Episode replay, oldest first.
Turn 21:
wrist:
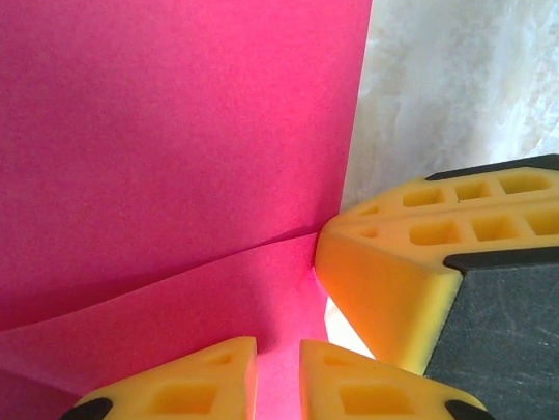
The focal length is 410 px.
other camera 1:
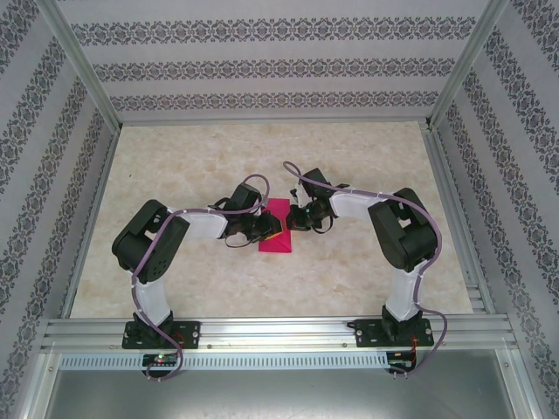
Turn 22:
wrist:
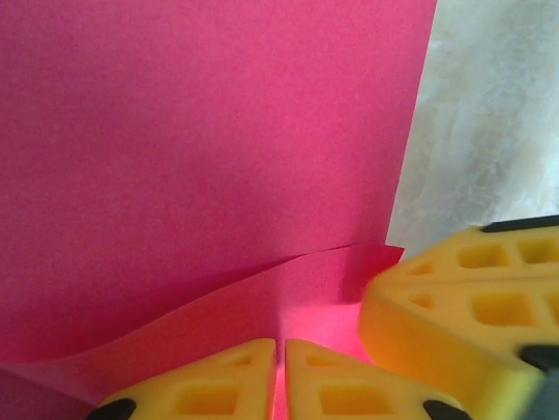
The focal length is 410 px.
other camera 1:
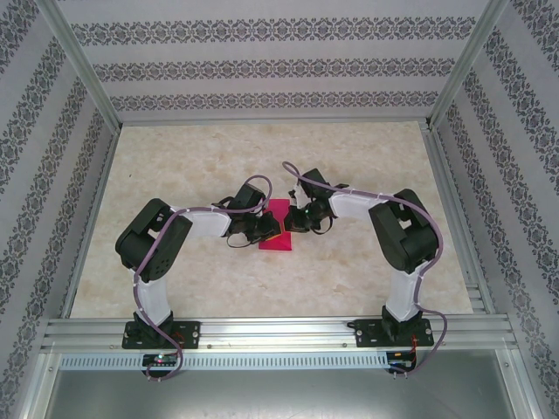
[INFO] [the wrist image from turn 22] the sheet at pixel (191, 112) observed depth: 0.062 m
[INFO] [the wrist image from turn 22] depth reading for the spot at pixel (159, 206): 0.064 m
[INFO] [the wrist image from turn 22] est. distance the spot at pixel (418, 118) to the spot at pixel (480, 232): 0.032 m
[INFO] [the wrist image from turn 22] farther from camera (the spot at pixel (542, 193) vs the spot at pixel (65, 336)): the spot at pixel (542, 193)
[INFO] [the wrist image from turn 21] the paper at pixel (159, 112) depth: 0.068 m
